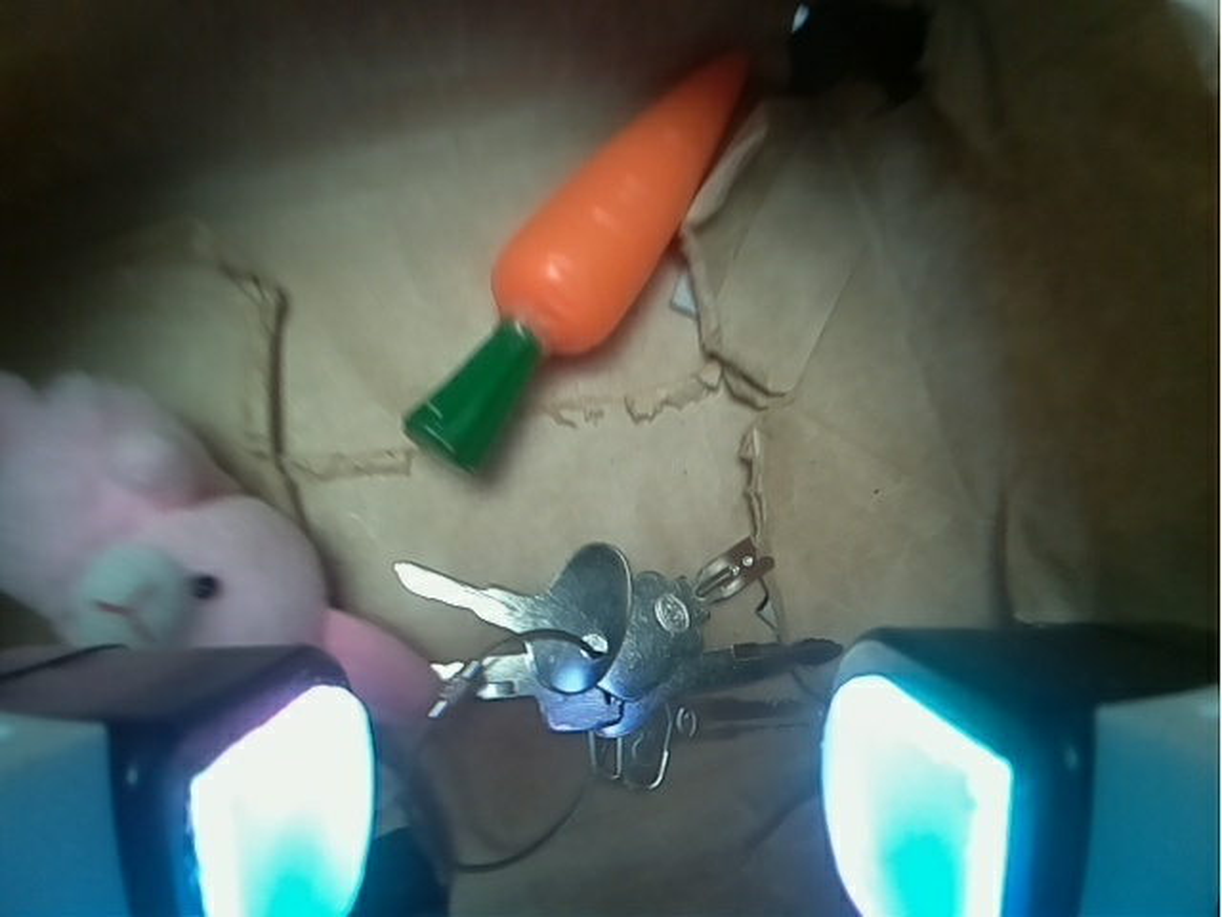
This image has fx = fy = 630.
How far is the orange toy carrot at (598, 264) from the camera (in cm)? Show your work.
Real size ≈ 2.6 cm
Opposite edges: (536, 214), (636, 294)
Size in pixels = sqrt((636 - 536)^2 + (294 - 214)^2) = 128 px
Distance = focal length * real size / size in pixels = 630 * 2.6 / 128 = 12.8 cm
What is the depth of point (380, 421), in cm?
14.1
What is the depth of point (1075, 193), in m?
0.12
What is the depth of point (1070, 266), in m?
0.13
